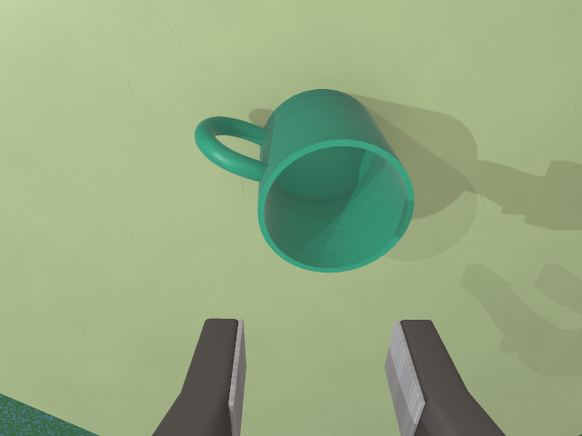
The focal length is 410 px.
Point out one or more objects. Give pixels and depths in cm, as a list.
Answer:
- mug [321, 187]: 26.8 cm

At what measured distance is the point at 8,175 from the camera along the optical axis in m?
0.26

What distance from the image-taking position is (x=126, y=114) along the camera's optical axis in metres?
0.24

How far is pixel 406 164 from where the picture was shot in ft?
0.87

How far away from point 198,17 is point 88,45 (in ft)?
0.20

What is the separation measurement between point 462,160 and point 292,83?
12.3 cm

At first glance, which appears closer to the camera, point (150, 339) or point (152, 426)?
point (150, 339)

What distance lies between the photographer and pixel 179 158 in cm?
25.6

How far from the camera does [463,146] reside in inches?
10.26

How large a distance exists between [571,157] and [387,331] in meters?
0.19

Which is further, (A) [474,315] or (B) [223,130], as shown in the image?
(A) [474,315]

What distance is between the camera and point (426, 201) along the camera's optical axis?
282 mm

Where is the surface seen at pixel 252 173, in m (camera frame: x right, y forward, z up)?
(-0.018, 0.189, 0.021)

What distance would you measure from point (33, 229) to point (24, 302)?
74mm

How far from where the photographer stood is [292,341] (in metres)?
0.35

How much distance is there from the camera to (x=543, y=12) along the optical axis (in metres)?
0.22

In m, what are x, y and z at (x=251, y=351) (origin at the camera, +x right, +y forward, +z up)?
(-0.035, 0.361, -0.119)

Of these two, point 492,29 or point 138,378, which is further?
point 138,378
